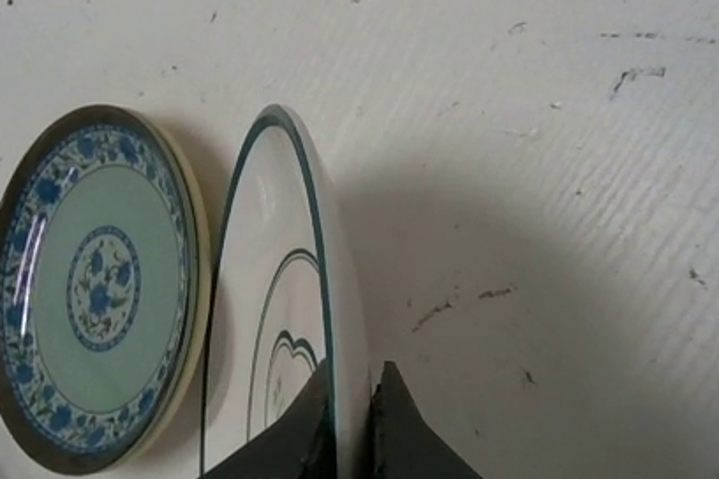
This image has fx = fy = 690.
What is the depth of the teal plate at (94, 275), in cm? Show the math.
Real span ~ 14.8 cm
Opposite edges: (83, 473), (98, 105)
Apparent span = sqrt((98 - 83)**2 + (473 - 105)**2) = 368 px
Depth = focal length * real span / apparent span = 690 * 14.8 / 368 = 27.8 cm
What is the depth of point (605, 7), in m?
0.186
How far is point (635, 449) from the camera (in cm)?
17.3
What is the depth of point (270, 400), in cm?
21.4
